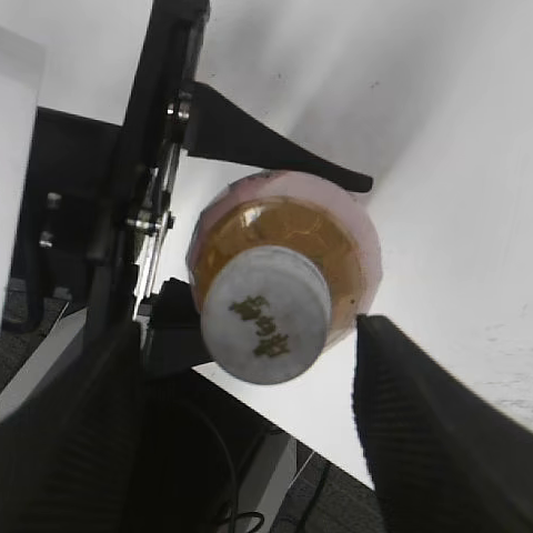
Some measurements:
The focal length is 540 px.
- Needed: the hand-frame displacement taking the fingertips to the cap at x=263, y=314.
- Right by 0.3 cm, up by 0.9 cm, forward by 0.4 cm.
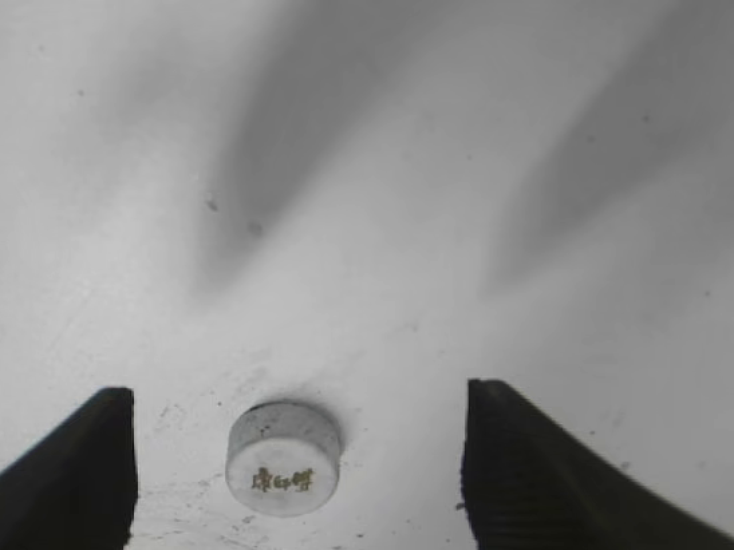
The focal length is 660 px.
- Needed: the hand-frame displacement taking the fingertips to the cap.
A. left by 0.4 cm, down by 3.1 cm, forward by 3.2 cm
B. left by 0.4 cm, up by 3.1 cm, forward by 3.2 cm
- A. left by 0.4 cm, down by 3.1 cm, forward by 3.2 cm
